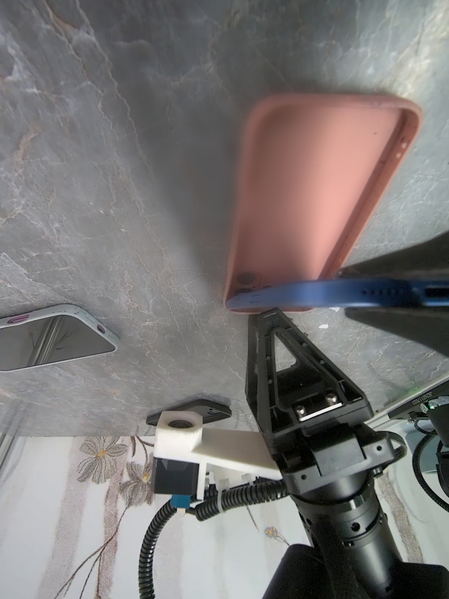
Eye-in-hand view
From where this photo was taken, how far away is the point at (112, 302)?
It's 8.5 inches away.

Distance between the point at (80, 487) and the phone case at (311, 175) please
Estimated: 28.2 inches.

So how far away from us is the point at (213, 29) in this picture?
3.7 inches, roughly.

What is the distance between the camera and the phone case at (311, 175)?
That's 5.4 inches.

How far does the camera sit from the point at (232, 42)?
Close to 3.8 inches.

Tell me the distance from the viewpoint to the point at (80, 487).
I'd estimate 21.8 inches.

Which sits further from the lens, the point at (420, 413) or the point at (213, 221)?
The point at (420, 413), by depth.

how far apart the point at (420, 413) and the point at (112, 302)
Close to 20.1 inches.

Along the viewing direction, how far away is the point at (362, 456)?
6.1 inches from the camera.

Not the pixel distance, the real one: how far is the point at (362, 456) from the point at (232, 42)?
Looks like 8.5 inches.

